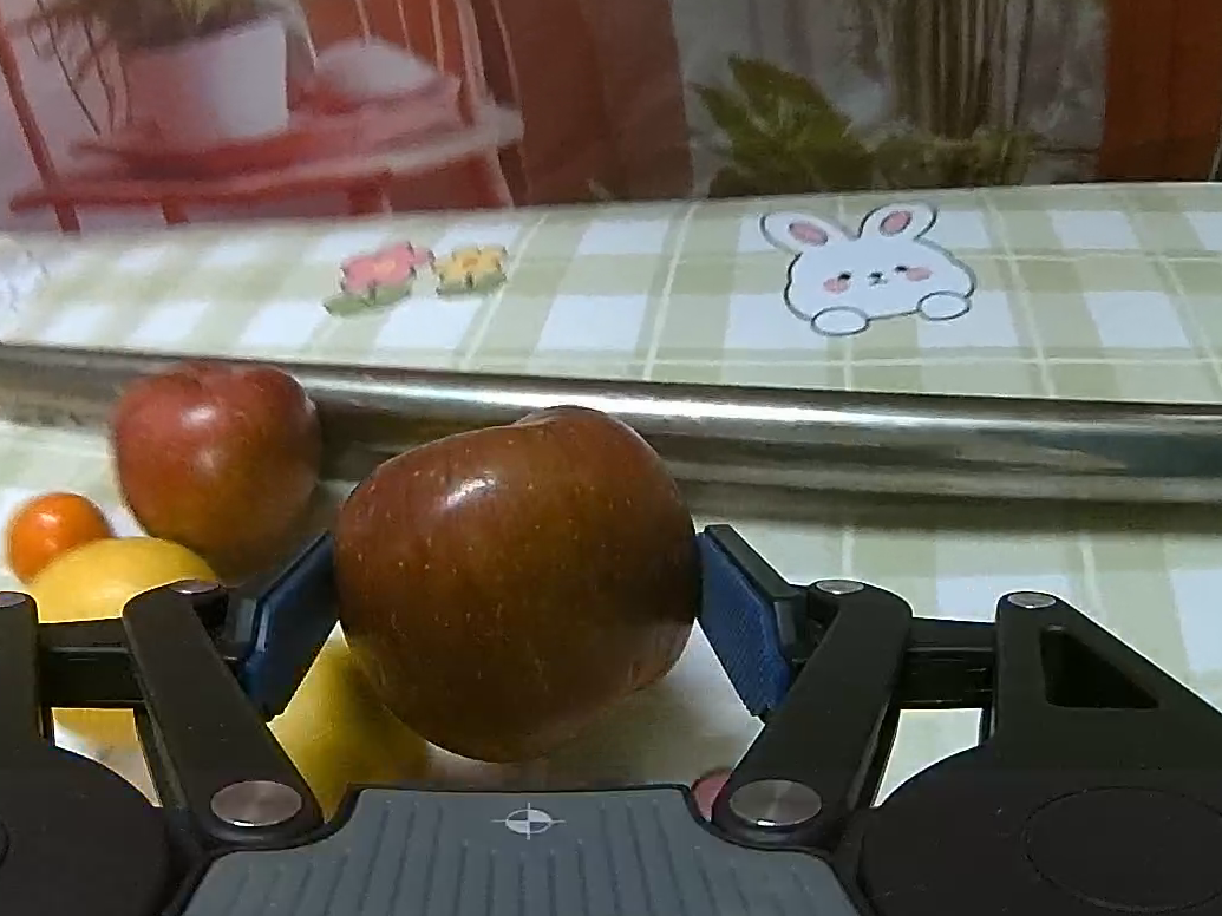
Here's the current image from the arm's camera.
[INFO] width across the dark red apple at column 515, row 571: 5.6 centimetres.
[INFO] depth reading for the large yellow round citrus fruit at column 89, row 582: 19.0 centimetres.
